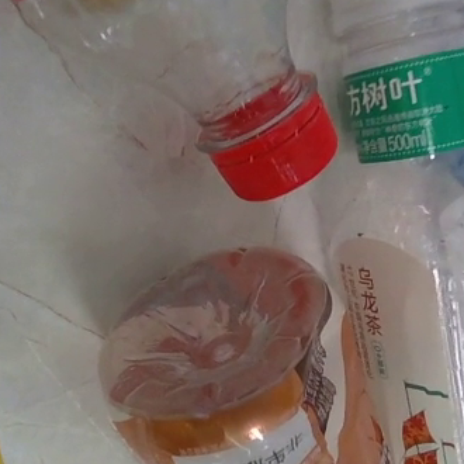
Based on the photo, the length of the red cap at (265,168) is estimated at 1 inch.
